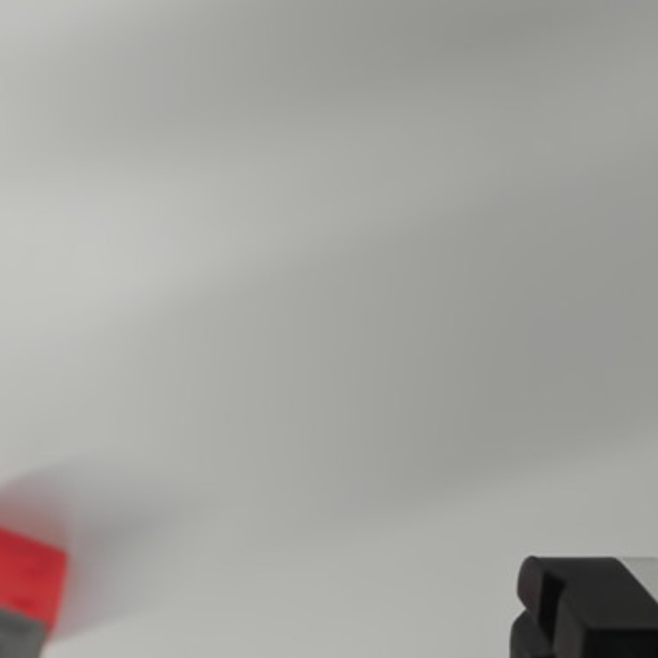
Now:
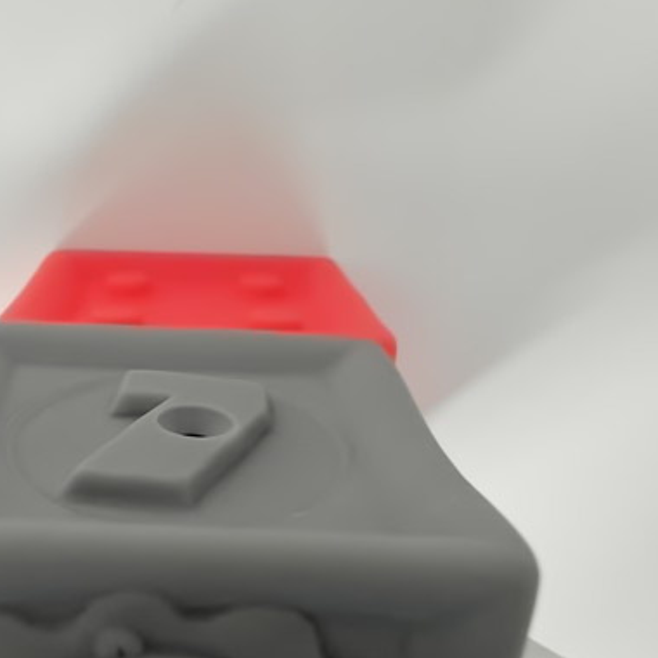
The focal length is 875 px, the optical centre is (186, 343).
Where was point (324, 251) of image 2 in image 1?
[65, 545]
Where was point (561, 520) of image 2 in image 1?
out of view
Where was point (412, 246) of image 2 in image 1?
[101, 560]
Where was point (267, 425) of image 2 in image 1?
out of view
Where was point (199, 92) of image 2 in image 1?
[35, 475]
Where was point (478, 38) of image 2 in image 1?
[149, 495]
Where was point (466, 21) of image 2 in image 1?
[146, 487]
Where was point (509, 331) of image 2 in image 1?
[130, 605]
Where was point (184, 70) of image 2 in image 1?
[31, 465]
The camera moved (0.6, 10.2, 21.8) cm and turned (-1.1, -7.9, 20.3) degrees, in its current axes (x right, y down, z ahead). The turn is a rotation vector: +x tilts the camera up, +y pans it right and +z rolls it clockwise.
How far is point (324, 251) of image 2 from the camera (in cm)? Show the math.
Same point in image 1: (65, 545)
Lens distortion: small
Corrected for the turn = (65, 545) rotated by (1.1, 7.9, -20.3) degrees = (258, 535)
Parallax in y = 535 - 251 = 284 px
Pixels from centre = 535 - 343 = 192 px
Depth = (focal length · move down - pixels from centre · move ahead) / parallax = (875 · 10.2 - 192 · 21.8) / 284 = (8925 - 4185.6) / 284 = 4739.4 / 284 = 16.7 cm
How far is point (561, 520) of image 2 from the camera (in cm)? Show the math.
Same point in image 1: out of view, so can't triangulate
Estimated depth ≈ 17.9 cm
